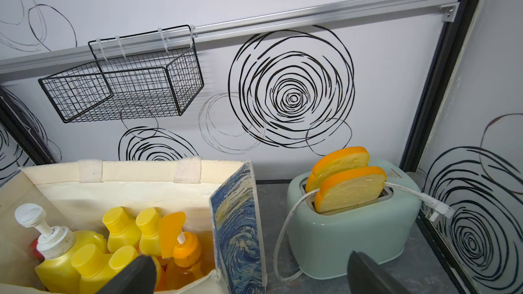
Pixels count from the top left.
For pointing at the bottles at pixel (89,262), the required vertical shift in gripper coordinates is down.
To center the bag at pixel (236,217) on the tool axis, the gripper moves 21 mm to the left and 112 mm down.
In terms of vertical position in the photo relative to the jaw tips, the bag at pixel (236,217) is further up.
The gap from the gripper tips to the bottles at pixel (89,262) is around 260 mm.
